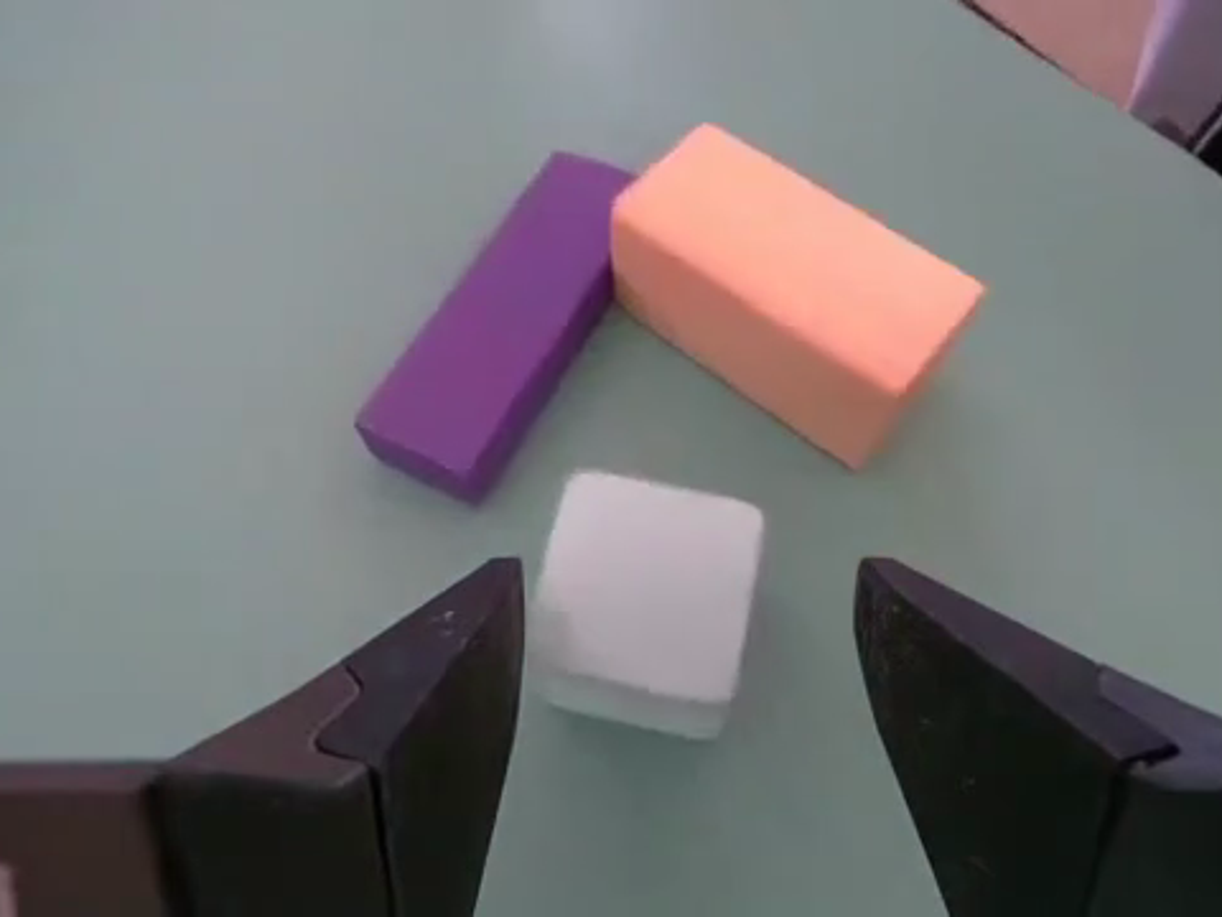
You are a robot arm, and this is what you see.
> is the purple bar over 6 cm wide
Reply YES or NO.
NO
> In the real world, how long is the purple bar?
Maybe 7.4 cm.
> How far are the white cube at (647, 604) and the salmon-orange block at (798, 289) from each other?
~6.0 cm
